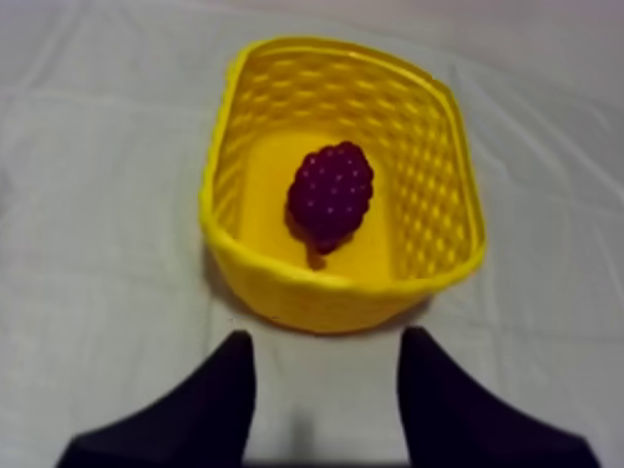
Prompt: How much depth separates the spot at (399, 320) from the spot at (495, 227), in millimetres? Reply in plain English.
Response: I'd say 69mm.

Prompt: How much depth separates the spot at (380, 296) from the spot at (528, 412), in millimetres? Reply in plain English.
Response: I'd say 82mm.

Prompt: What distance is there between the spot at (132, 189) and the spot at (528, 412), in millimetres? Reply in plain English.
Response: 376mm

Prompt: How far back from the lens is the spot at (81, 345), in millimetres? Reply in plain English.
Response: 312mm from the camera.

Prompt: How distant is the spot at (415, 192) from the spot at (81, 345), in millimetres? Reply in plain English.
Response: It's about 287mm.

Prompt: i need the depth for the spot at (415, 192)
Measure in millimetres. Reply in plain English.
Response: 393mm.

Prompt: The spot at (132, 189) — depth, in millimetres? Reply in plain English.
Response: It's roughly 385mm from the lens.

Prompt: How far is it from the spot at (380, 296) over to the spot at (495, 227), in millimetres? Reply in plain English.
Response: I get 225mm.

